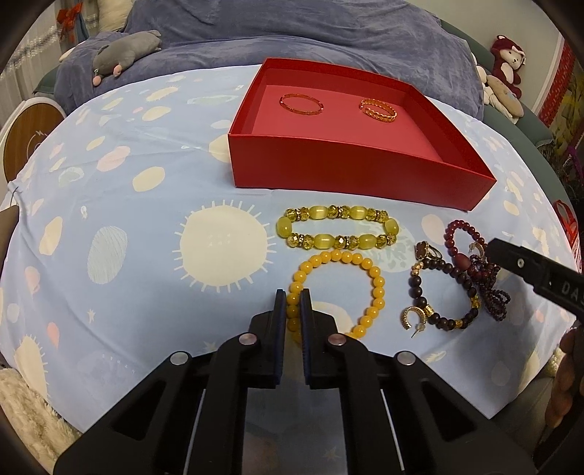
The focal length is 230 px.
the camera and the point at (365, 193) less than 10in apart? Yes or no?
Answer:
Yes.
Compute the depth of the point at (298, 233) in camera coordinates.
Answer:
Approximately 6.1in.
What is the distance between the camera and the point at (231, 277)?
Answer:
Approximately 5.2in.
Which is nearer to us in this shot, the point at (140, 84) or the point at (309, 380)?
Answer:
Looks like the point at (309, 380).
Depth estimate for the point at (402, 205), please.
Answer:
Looks like 7.0in.
